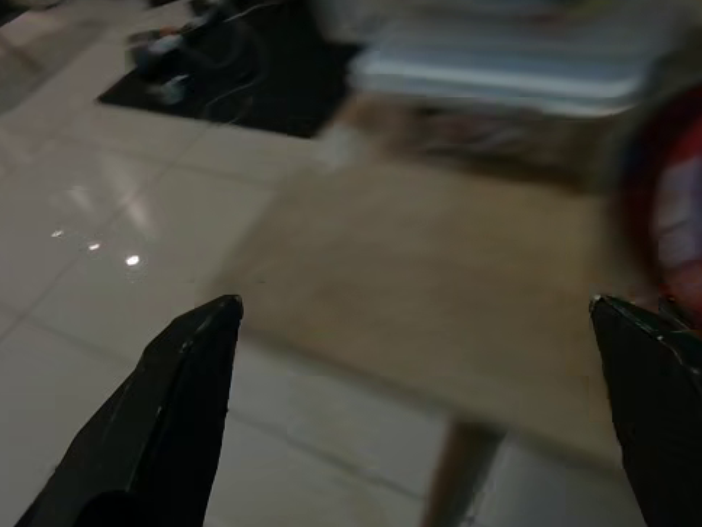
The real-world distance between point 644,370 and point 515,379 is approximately 207 mm.
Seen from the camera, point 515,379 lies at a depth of 285 mm.
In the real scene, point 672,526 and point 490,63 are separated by 330 mm, point to point.
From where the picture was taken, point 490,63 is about 361 mm away.
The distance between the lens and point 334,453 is 884 mm.
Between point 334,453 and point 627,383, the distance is 838 mm.
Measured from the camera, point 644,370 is 86 mm away.
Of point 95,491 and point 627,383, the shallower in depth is point 95,491.
